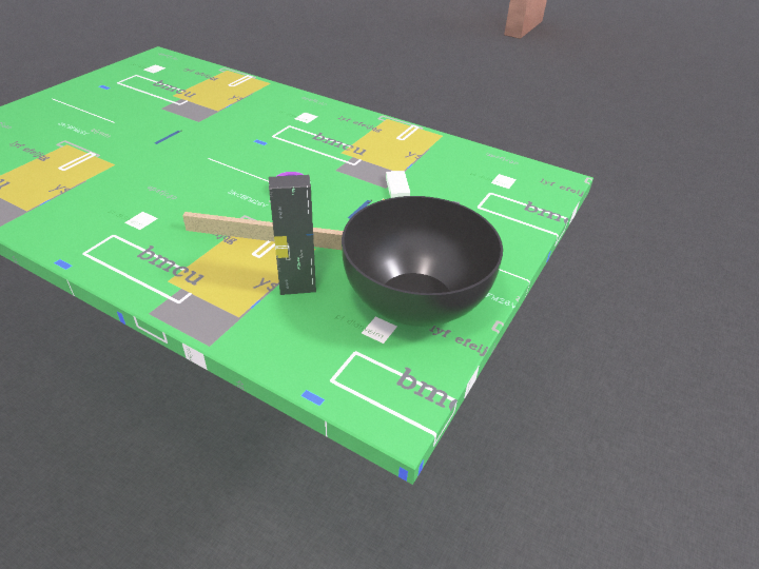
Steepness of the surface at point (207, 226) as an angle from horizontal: 90°
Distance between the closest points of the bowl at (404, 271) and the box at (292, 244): 0.032 m
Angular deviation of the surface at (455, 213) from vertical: 3°
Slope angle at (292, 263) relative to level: 90°
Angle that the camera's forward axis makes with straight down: 48°
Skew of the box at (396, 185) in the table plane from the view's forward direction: 9°
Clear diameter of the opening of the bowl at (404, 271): 0.168 m
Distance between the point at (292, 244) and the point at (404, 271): 0.148 m
